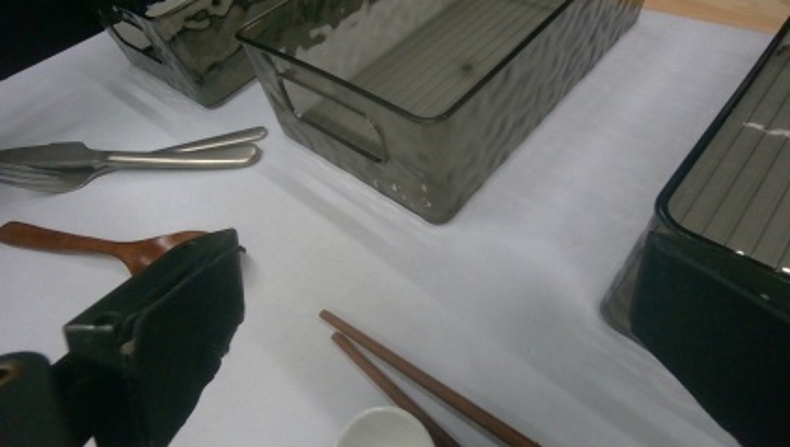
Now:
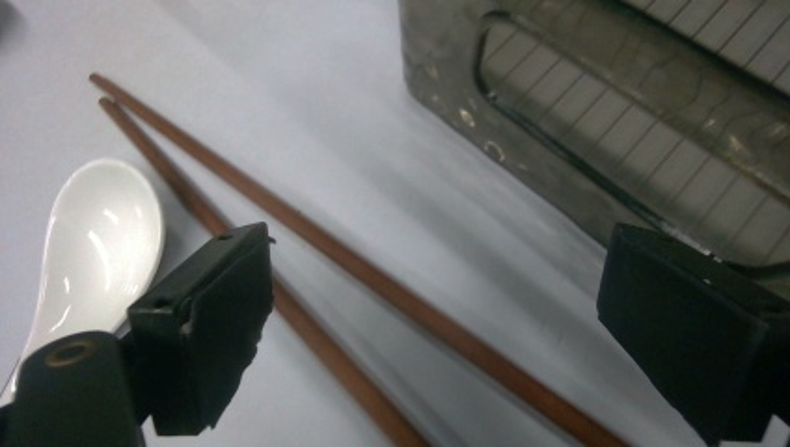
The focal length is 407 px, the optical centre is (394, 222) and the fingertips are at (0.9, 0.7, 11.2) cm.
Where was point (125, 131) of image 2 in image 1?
[358, 364]
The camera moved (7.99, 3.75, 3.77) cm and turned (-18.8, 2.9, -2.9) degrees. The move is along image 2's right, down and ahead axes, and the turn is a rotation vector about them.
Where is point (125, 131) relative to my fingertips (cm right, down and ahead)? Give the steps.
In image 1: (358, 364)
Lens distortion: small
Without the rotation = (358, 364) rotated by (18.8, -2.9, 2.9) degrees = (336, 223)
Shift in x = 336 - 125 = 211 px
Pixels from centre = 336 - 394 = -58 px
Depth = (focal length · move right - pixels from centre · move ahead) / shift = (407 · 7.99 - (-58) · 3.77) / 211 = (3251.93 - (-218.66)) / 211 = 3470.59 / 211 = 16.4 cm
Right of the camera = (x - centre x) · depth / focal length = (125 - 394) · 16.4 / 407 = -10.8 cm
Down from the camera = (y - centre y) · depth / focal length = (131 - 222) · 16.4 / 407 = -3.7 cm
Offset = (right, down, depth) - fingertips = (-10.8, -3.7, 16.4) - (0.9, 0.7, 11.2) = (-11.7, -4.4, 5.2) cm
Between the fingers? no
